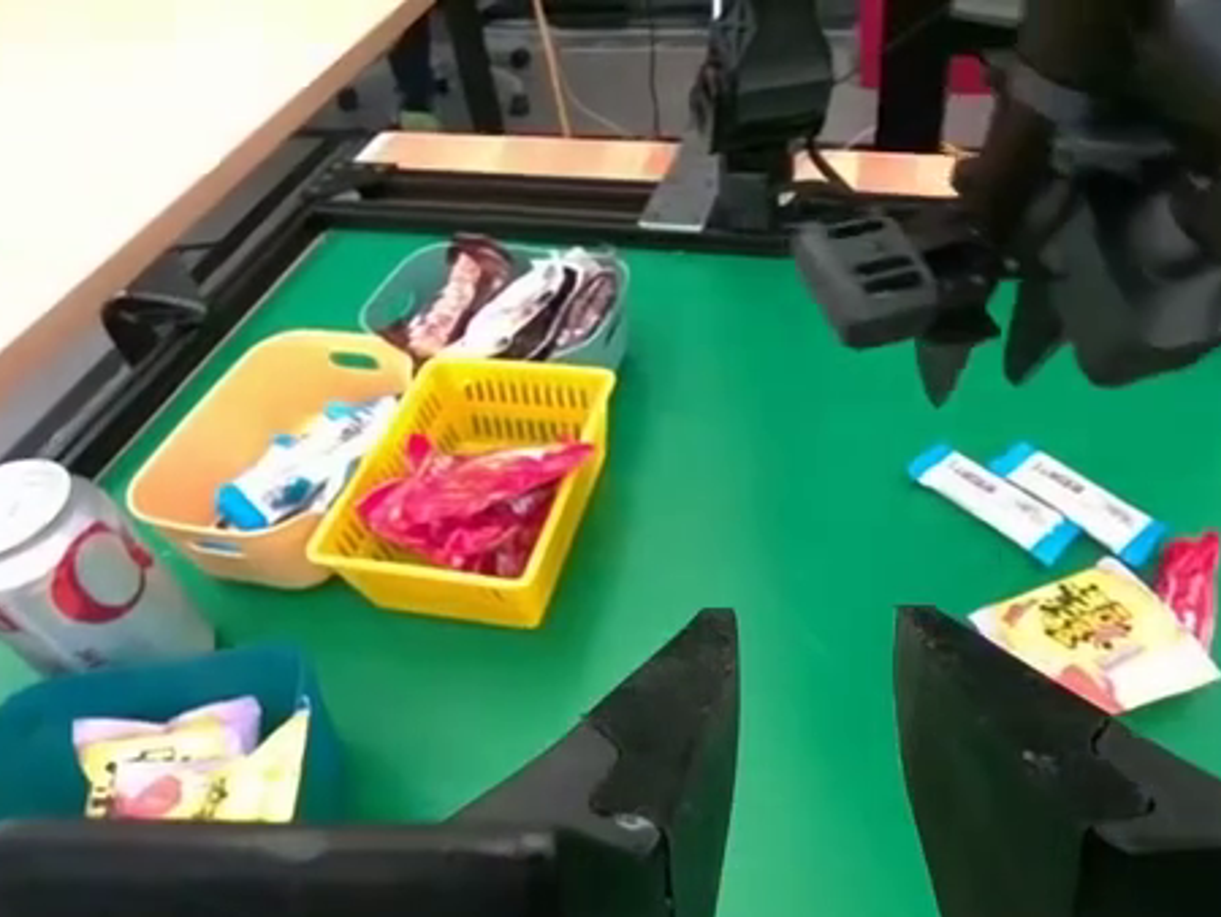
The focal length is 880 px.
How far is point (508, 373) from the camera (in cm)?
49.7
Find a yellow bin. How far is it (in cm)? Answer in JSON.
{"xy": [489, 405], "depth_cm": 51.5}
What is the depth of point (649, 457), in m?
0.52
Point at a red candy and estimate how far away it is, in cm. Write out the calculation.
Location: (465, 511)
Edges: (362, 499), (549, 511)
Span in the image = sqrt((549 - 362)^2 + (511 - 499)^2) = 187 px
True span: about 9.8 cm
Depth = focal length * true span / span in the image = 880 * 9.8 / 187 = 46.1 cm
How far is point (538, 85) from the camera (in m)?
2.66
